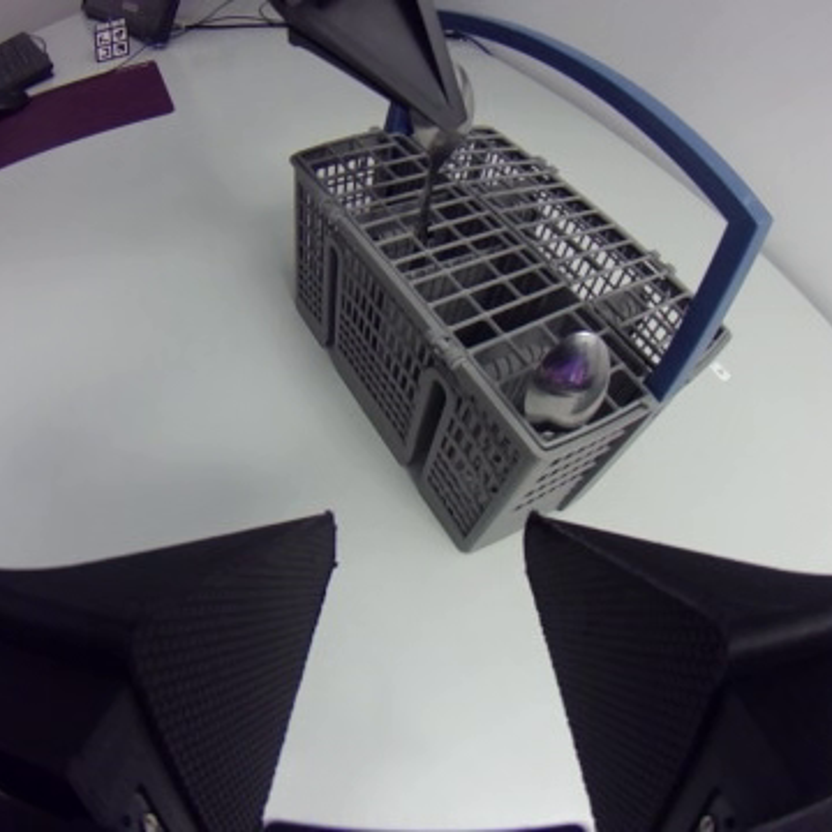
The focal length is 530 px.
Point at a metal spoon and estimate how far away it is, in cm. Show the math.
Pixel: (567, 380)
Opposite edges: (558, 427), (579, 332)
Apparent size = √((579 − 558)² + (427 − 332)²) = 97 px
Real size ≈ 3.5 cm
Depth = focal length × real size / apparent size = 530 × 3.5 / 97 = 19.1 cm
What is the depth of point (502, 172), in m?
0.297
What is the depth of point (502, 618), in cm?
25.7
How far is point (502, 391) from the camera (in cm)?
19.4
